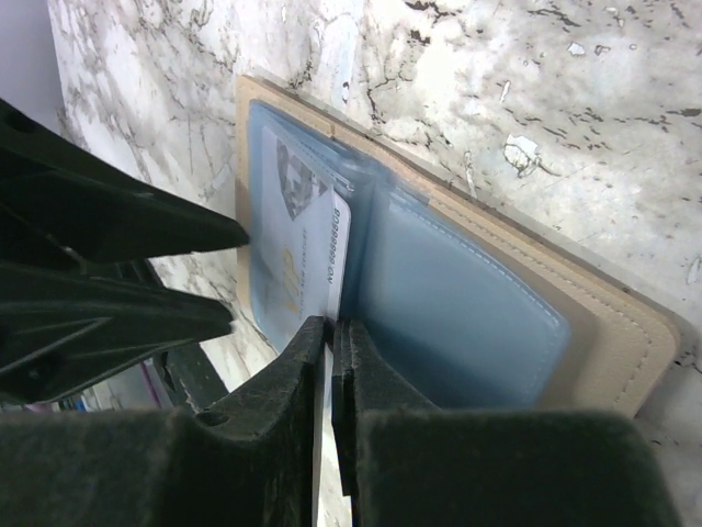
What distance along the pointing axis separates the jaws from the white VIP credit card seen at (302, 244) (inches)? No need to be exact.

~1 inch

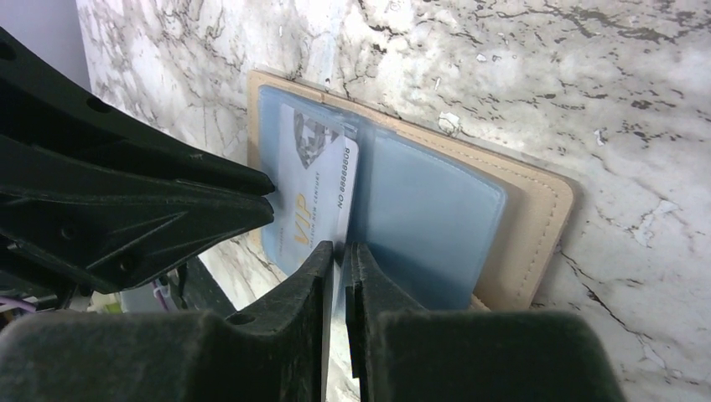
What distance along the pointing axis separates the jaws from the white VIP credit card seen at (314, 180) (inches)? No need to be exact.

~1 inch

